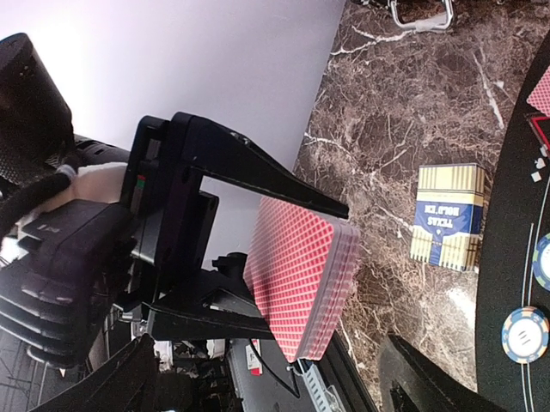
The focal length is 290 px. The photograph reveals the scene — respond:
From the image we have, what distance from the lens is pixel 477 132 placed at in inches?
8.42

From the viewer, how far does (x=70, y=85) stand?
0.435 metres

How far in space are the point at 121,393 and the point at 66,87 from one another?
0.570 metres

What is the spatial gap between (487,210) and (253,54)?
1.519 ft

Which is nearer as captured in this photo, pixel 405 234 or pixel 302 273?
pixel 302 273

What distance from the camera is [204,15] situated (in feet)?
1.445

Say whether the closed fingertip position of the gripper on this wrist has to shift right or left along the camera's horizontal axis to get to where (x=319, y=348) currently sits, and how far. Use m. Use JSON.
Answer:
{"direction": "right", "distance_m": 0.022}

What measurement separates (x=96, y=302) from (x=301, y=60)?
557 millimetres

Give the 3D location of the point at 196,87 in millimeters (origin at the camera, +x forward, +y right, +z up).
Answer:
(506, -131, 220)

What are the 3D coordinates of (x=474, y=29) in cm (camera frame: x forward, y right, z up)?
(20.5, 20.6, 17.6)

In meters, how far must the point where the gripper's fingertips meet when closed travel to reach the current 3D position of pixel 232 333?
0.046

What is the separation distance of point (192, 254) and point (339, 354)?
0.298 m

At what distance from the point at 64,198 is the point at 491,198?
0.277 m

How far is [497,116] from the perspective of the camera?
19.3 cm

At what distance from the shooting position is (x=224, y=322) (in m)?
0.134

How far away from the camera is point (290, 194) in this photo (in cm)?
12.4

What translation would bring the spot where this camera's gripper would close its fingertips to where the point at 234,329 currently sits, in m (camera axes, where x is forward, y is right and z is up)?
(0.040, -0.016, -0.008)

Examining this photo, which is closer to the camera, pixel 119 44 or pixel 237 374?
pixel 119 44

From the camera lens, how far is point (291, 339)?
0.115 metres

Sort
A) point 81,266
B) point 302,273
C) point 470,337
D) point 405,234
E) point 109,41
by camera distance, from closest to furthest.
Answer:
point 81,266
point 302,273
point 470,337
point 405,234
point 109,41

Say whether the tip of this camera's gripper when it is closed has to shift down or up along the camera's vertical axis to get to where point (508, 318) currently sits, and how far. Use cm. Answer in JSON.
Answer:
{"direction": "down", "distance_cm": 3.2}

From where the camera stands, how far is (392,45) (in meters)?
0.325

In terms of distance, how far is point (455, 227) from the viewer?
0.213 metres

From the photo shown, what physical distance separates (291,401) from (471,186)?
0.463m

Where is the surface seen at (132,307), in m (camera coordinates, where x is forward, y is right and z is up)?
(0.139, -0.071, -0.054)

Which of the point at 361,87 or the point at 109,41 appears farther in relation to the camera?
the point at 109,41

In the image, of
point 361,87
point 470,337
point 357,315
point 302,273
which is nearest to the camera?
point 302,273
